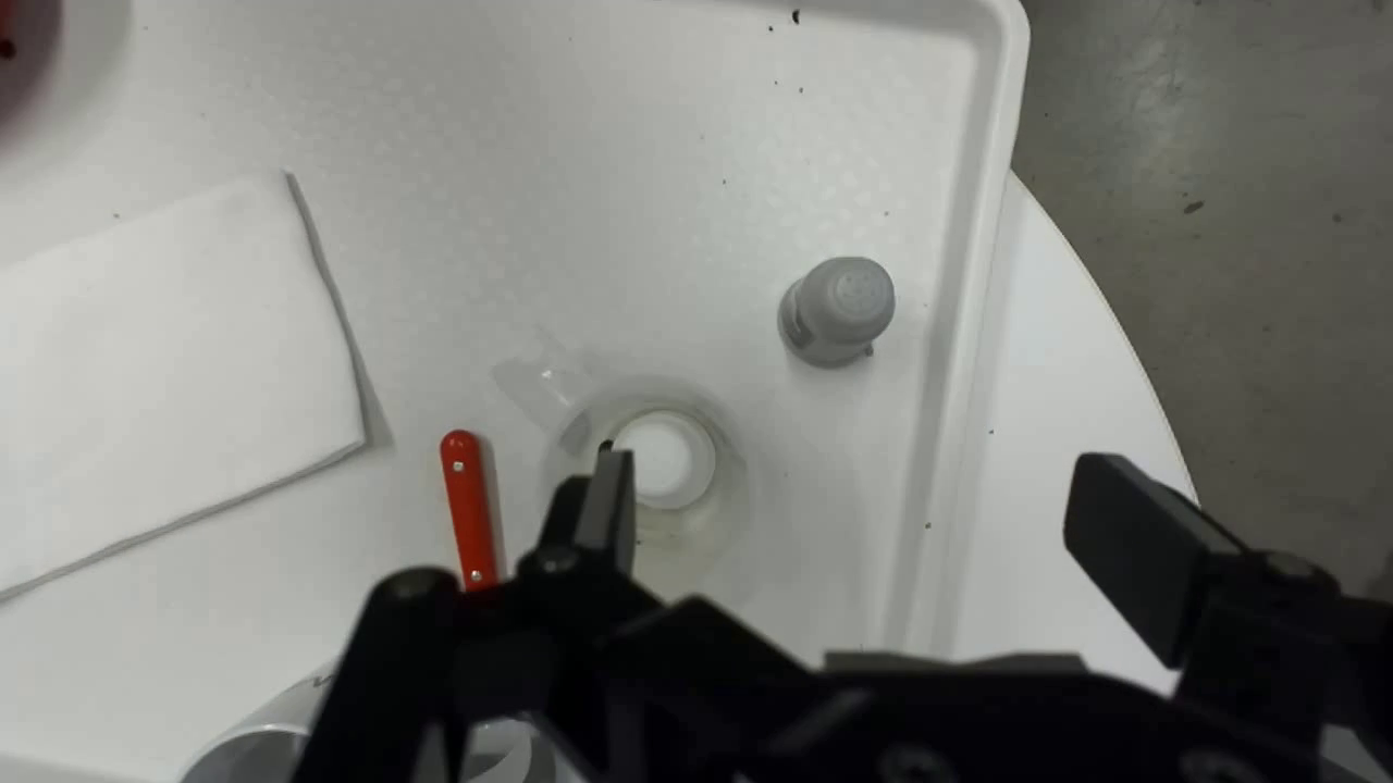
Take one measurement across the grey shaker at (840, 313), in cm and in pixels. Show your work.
Actual size ~ 3.9 cm
Opposite edges: (803, 275), (872, 345)
Size in pixels = sqrt((872 - 803)**2 + (345 - 275)**2) = 98 px
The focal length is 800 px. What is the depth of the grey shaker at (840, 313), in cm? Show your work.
Depth = focal length * actual size / size in pixels = 800 * 3.9 / 98 = 31.8 cm
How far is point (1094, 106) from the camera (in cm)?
114.7
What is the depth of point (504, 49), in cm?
38.9
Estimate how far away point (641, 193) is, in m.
0.38
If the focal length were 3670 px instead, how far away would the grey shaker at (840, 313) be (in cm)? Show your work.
Depth = focal length * actual size / size in pixels = 3670 * 3.9 / 98 = 146.1 cm
